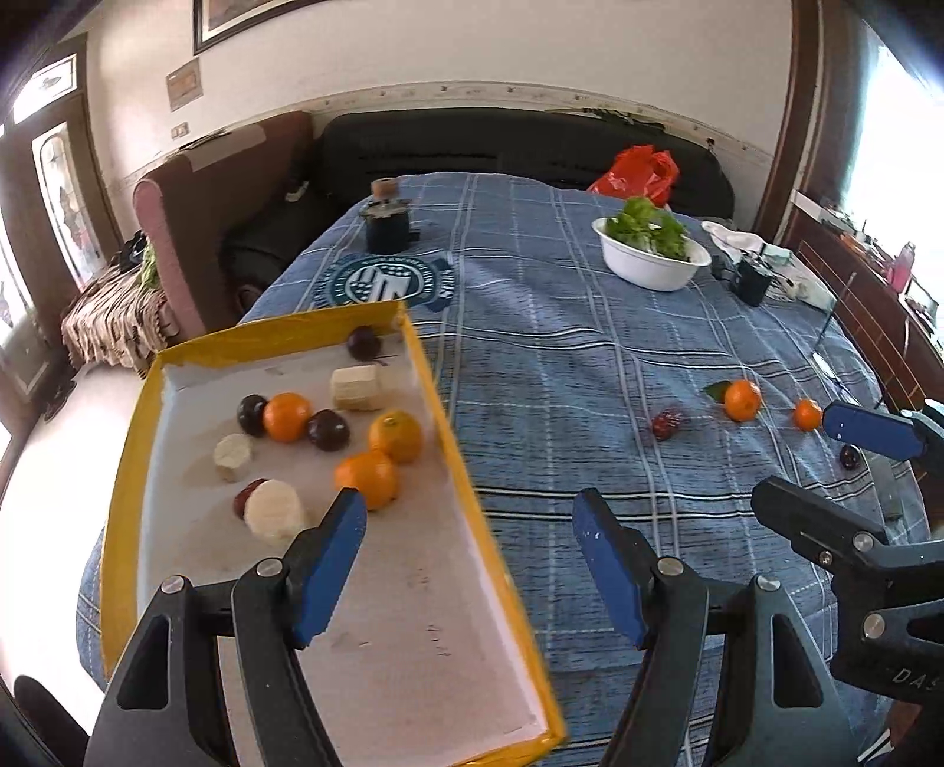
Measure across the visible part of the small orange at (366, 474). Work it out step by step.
Physical size ~ 3.5 cm
Edges: (344, 460), (396, 494)
Size in pixels = sqrt((396 - 344)**2 + (494 - 460)**2) = 62 px
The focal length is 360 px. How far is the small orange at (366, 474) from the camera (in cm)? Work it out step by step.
Depth = focal length * physical size / size in pixels = 360 * 3.5 / 62 = 20.3 cm
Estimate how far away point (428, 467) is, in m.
0.228
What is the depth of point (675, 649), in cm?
4.8
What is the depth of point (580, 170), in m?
1.226
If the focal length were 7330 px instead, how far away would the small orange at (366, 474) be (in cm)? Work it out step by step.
Depth = focal length * physical size / size in pixels = 7330 * 3.5 / 62 = 413.8 cm
